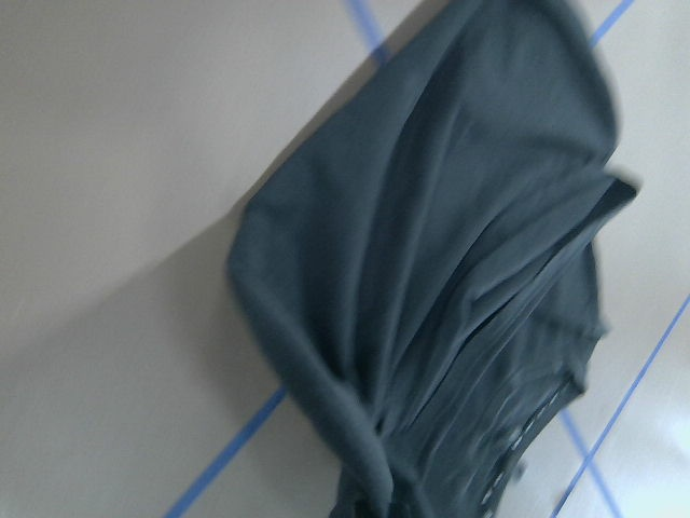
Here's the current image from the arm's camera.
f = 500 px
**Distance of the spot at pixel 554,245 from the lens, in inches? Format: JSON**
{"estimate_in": 16.6}

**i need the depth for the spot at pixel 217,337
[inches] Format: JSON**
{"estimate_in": 11.5}

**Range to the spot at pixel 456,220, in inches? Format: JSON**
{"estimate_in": 13.9}

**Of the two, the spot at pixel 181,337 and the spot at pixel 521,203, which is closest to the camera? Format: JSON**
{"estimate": "spot at pixel 181,337"}

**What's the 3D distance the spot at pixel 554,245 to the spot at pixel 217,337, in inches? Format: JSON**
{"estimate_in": 11.3}

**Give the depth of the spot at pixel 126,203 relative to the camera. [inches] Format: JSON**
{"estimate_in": 10.2}

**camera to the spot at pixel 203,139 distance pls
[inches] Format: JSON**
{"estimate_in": 10.9}

